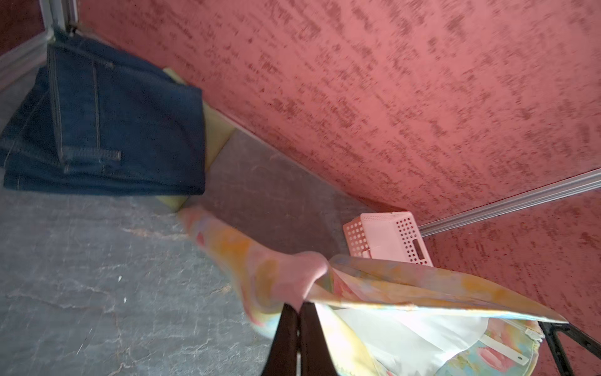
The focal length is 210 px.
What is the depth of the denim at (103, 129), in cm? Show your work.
Physical size ≈ 23.6 cm
Edge pixels: (101, 194), (106, 45)
Size in pixels = √((106 - 101)² + (194 - 45)²) = 149 px
Distance from the camera = focal length · physical size / size in pixels = 210 · 23.6 / 149 = 33.3 cm
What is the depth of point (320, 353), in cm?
6.4
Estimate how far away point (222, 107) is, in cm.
54.4
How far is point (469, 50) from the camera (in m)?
0.379
